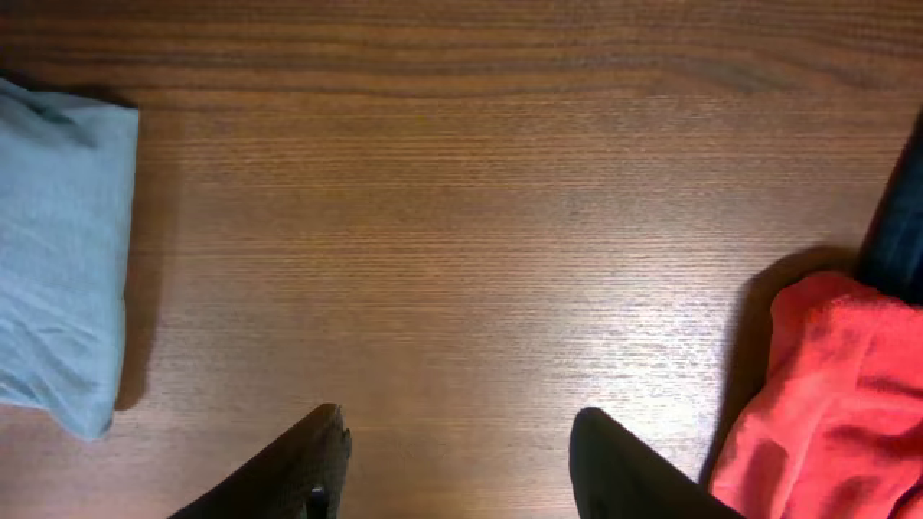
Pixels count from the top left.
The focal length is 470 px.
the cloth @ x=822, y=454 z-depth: 233 mm
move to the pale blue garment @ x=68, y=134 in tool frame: left by 167 mm, up by 37 mm, forward by 129 mm
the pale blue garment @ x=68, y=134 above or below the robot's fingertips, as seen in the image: above
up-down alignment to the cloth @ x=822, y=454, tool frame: down by 115 mm
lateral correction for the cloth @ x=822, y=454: right
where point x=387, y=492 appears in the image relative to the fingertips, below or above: below
